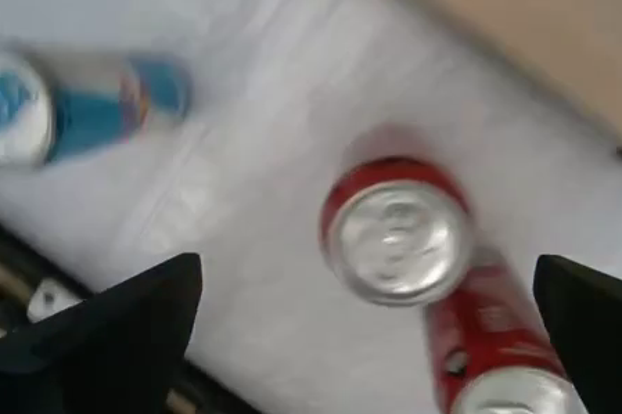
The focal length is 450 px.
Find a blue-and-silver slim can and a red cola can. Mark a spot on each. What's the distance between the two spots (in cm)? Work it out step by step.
Blue-and-silver slim can: at (33, 105), depth ≈ 18.1 cm
Red cola can: at (507, 400), depth ≈ 19.4 cm
Gap in the image plane ≈ 23.5 cm
Depth gap = 19.4 - 18.1 = 1.3 cm
Total distance = √(gap in the image plane² + depth gap²) = √(23.5² + 1.3²) = 23.5 cm
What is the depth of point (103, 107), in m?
0.21
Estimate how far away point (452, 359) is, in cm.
21.2
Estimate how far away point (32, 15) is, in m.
0.30
